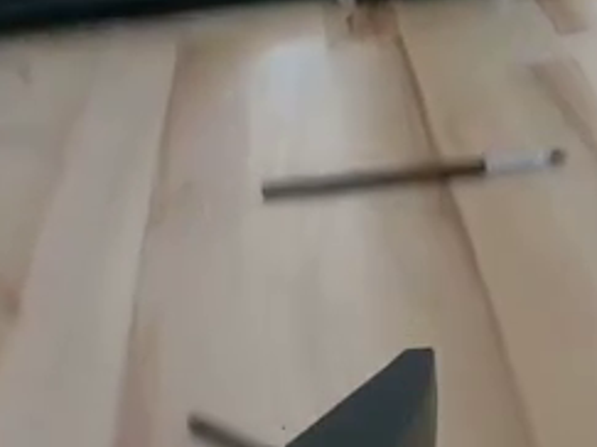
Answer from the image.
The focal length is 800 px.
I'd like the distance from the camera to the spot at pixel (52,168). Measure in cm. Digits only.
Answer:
43.1
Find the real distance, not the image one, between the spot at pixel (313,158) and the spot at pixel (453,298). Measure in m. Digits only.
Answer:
0.124
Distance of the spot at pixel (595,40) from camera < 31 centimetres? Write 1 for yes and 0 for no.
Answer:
0
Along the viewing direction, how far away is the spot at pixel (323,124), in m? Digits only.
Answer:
0.424
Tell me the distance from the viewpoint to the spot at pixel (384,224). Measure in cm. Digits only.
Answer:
34.9
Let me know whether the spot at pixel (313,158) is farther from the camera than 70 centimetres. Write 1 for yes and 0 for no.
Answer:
0
